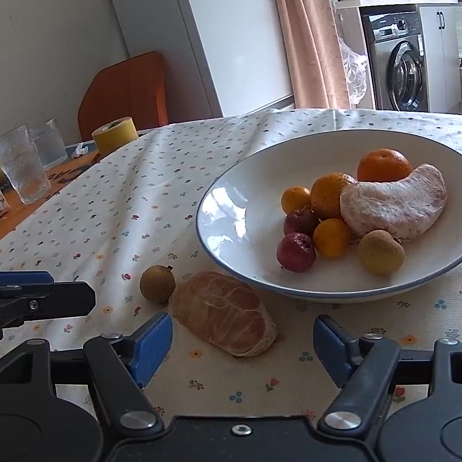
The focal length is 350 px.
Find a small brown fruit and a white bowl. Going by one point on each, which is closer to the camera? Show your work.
Small brown fruit: at (156, 280), depth ≈ 23.0 cm
White bowl: at (240, 215), depth ≈ 27.1 cm
Compare the depths: 23.0 < 27.1
Closer: small brown fruit
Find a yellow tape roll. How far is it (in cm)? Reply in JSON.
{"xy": [120, 133], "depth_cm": 57.3}
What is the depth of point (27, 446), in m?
0.043
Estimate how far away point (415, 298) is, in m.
0.184
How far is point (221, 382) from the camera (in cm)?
17.3
